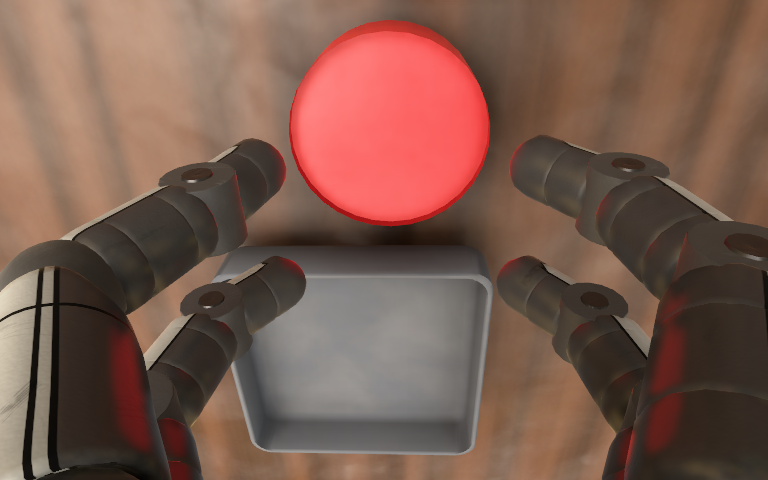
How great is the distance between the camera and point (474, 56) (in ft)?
0.614

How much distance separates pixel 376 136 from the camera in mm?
181

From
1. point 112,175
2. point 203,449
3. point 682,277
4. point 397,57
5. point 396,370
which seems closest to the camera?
point 682,277

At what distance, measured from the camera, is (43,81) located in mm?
199

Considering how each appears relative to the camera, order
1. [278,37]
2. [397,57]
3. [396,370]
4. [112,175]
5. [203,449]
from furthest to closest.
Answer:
[203,449], [396,370], [112,175], [278,37], [397,57]

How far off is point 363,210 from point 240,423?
0.192 metres

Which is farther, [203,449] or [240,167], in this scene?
[203,449]

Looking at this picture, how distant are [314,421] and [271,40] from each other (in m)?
0.202

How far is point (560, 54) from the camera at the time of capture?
0.609ft

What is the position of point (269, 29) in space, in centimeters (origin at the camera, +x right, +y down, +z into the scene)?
(-4.4, -8.1, 18.5)

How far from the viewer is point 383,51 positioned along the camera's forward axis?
0.165 m

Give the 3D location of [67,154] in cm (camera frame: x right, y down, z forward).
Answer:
(-14.2, -3.8, 21.5)

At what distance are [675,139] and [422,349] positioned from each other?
0.492 feet

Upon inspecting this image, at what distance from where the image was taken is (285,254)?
210mm

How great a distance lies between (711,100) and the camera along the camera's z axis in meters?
0.193

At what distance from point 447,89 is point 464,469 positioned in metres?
0.264

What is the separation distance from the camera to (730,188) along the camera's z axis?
8.35 inches

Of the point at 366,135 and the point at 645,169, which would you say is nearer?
the point at 645,169

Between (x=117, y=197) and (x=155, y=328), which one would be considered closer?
(x=117, y=197)

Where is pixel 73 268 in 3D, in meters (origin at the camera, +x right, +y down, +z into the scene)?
(-0.049, 0.005, 0.076)

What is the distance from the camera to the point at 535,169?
0.115 meters

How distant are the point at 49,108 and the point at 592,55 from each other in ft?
0.737

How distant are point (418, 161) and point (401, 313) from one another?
8.4cm
